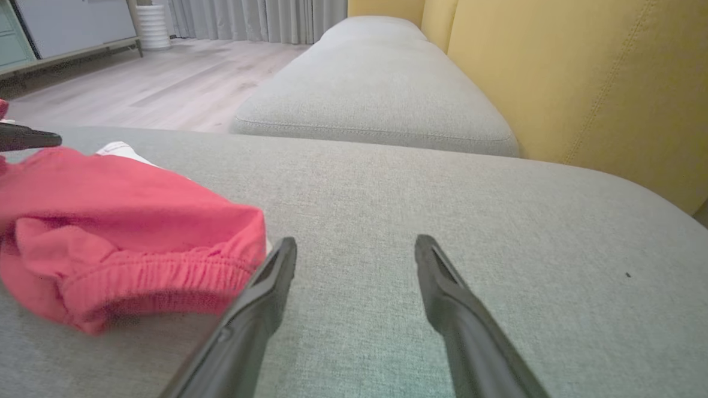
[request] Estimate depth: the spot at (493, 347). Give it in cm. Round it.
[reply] 6 centimeters.
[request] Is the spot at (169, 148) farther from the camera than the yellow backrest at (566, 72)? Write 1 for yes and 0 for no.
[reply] 0
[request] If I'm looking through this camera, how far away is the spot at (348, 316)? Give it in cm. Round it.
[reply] 16 centimeters.
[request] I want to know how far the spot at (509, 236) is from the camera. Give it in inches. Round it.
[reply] 9 inches.
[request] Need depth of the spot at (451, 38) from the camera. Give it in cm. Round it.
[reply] 135 centimeters.
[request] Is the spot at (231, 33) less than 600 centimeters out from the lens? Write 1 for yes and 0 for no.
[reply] 1
